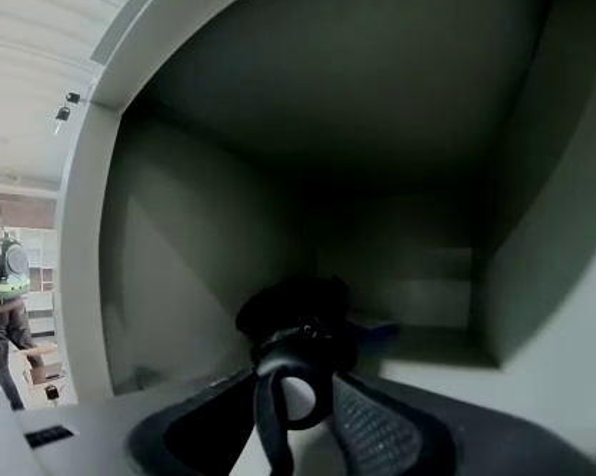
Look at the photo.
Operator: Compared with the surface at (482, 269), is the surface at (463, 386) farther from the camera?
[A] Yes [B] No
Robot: B
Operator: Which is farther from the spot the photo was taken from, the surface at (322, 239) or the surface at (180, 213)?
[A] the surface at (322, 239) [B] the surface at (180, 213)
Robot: A
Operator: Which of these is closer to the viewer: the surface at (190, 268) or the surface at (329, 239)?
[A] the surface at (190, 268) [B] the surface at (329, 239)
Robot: A
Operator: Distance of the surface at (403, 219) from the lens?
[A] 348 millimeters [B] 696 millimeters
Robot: A
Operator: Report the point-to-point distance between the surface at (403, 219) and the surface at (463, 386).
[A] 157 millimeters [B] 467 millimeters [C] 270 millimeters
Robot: C
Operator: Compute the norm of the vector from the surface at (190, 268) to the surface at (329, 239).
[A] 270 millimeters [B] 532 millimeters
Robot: A
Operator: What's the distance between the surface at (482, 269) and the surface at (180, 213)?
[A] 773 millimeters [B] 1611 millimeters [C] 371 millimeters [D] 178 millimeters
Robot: C
